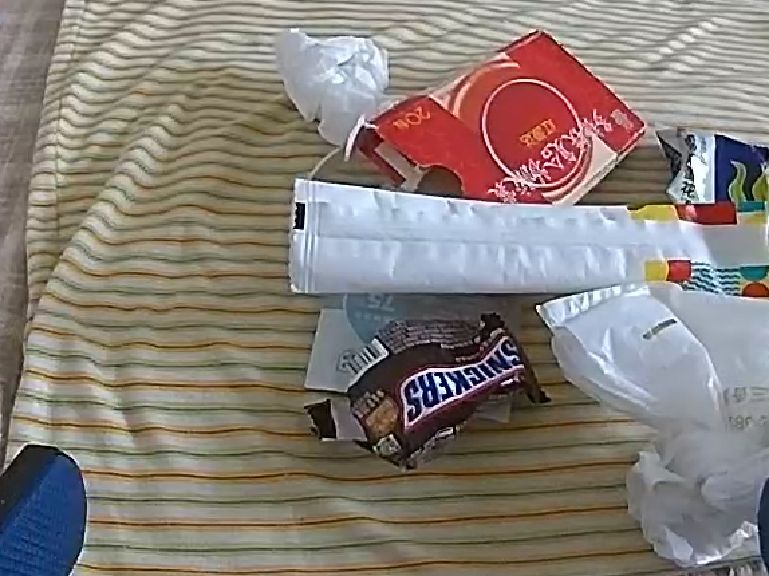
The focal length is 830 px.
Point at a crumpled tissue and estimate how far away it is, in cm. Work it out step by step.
Position in the image: (326, 74)
Endpoints: (285, 90), (389, 82)
Span in the image = sqrt((389 - 285)^2 + (90 - 82)^2) = 104 px
Physical span ≈ 5.2 cm
Depth = focal length * physical span / span in the image = 830 * 5.2 / 104 = 41.5 cm
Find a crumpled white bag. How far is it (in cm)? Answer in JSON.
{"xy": [708, 417], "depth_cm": 26.5}
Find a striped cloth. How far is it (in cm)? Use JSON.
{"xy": [197, 452], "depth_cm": 28.3}
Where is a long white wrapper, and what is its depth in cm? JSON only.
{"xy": [517, 252], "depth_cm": 30.7}
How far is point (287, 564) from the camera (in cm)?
25.6
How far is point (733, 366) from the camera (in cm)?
28.2
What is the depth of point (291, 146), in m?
0.394
